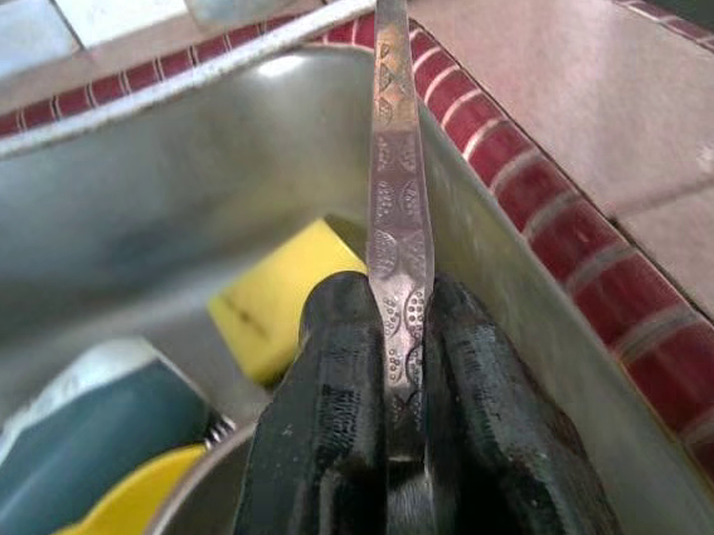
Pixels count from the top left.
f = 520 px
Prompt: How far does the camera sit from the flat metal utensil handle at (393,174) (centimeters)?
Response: 10.6cm or so.

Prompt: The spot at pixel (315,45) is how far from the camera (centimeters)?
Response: It's about 23.9cm away.

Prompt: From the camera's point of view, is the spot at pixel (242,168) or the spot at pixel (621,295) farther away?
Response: That's the spot at pixel (242,168).

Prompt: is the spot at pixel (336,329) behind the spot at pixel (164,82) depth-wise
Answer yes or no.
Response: no

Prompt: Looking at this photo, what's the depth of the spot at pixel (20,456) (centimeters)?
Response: 21.7cm.

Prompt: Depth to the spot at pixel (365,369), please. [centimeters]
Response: The spot at pixel (365,369) sits about 6.6cm away.

